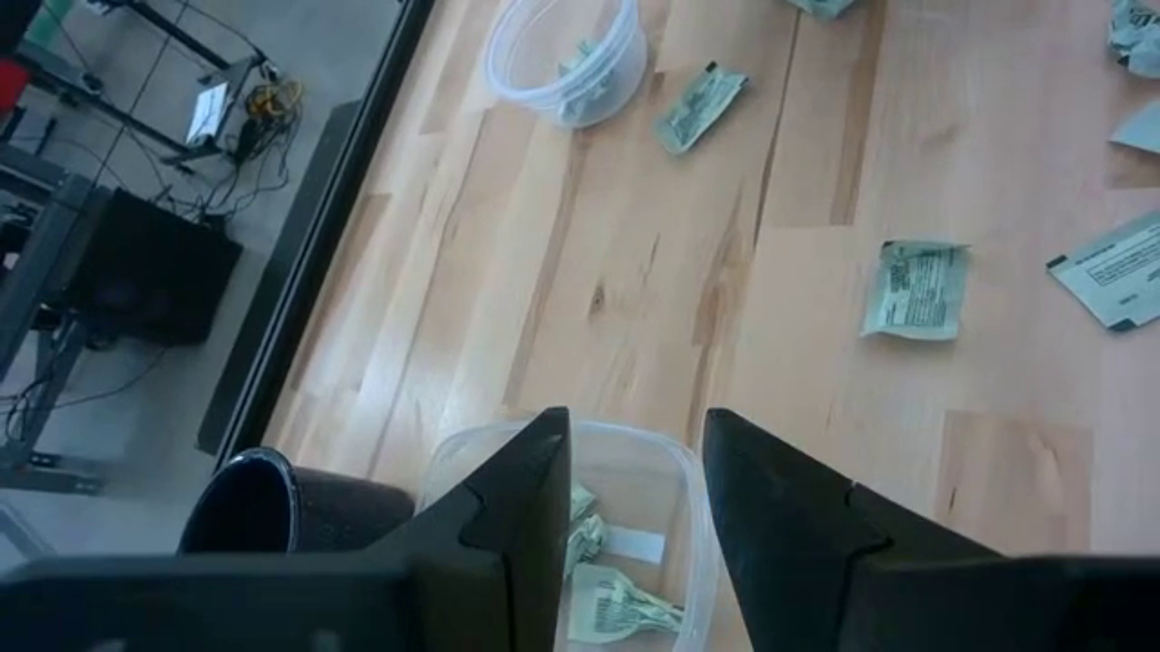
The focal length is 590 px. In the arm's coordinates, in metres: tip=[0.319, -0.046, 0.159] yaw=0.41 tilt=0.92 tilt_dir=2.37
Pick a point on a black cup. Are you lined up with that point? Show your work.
Black cup: pixel (260, 498)
Where the gripper would land if it went straight down: (789, 542)
Gap right in the picture ≈ -0.264 m
Gap up in the picture ≈ 0.033 m
Picture right, in the arm's axes = (cos(yaw), sin(yaw)) = (cos(0.41), sin(0.41)) = (0.917, 0.399)
Picture up, in the arm's axes = (-sin(yaw), cos(yaw)) = (-0.399, 0.917)
Move = gap right * picture right + gap up * picture up = -0.264 * (0.917, 0.399) + 0.033 * (-0.399, 0.917) = (-0.255, -0.075) m
Goal = tip + move = (0.319, -0.046) + (-0.255, -0.075) = (0.064, -0.121) m
Length of the move = sqrt((-0.255)^2 + (-0.075)^2) = 0.266 m
Lined up (within 0.02 m)? 0.266 >= 0.02, so no
